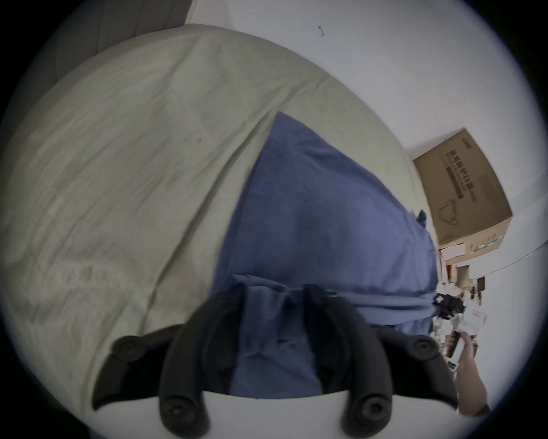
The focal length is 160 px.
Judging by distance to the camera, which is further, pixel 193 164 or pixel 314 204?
pixel 314 204

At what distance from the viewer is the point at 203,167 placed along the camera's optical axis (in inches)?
4.48

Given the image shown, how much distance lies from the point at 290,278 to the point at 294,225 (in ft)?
0.155

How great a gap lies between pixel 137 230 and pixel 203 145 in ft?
0.280

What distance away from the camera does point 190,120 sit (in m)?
0.120

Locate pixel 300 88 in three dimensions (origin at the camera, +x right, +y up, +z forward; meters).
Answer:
(0.052, 0.263, 0.253)

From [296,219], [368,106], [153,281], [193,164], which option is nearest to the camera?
[153,281]

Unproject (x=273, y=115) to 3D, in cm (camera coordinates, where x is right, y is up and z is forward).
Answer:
(-0.1, 13.0, 17.5)

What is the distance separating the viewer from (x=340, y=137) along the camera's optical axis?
238 millimetres

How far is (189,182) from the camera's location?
4.14 inches

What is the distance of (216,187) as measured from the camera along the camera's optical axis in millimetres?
114

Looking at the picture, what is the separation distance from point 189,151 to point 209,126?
37 millimetres

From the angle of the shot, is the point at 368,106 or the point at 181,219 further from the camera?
the point at 368,106

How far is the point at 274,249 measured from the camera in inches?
5.11

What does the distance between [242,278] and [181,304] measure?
0.045 metres

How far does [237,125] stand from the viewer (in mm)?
143

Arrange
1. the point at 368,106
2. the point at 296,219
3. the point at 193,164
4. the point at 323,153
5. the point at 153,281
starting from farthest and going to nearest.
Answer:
1. the point at 368,106
2. the point at 323,153
3. the point at 296,219
4. the point at 193,164
5. the point at 153,281

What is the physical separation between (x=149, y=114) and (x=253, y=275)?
0.577 feet

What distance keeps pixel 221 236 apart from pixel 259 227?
0.032 meters

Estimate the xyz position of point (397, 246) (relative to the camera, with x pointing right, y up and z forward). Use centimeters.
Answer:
(21.0, -4.4, 22.3)

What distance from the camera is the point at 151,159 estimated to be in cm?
9.5

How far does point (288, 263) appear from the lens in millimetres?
134
